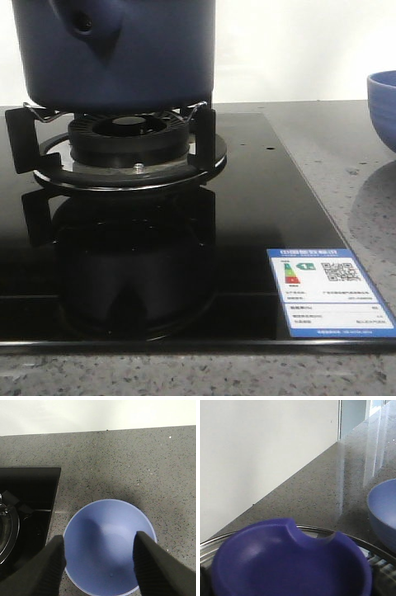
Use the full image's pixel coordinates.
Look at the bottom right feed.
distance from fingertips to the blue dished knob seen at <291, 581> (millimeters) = 12
